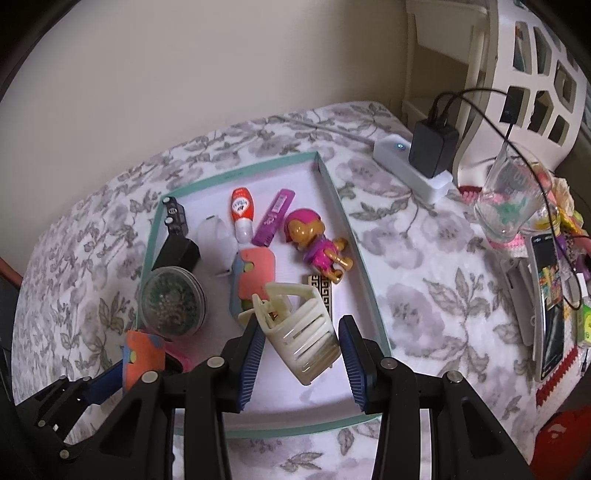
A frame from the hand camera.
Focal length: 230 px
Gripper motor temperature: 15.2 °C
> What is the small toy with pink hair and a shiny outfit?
It is a small doll figurine.
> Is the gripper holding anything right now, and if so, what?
Nothing clearly gripped
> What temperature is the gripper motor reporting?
The gripper motor is reporting 15.2 °C.
> need distance point (x=296, y=88) to the black adapter at (x=431, y=148)
0.335 m
> Is point (x=375, y=194) more distant from the camera than 0.2 m? Reply YES or NO.
YES
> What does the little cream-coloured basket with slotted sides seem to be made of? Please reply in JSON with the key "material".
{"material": "plastic"}
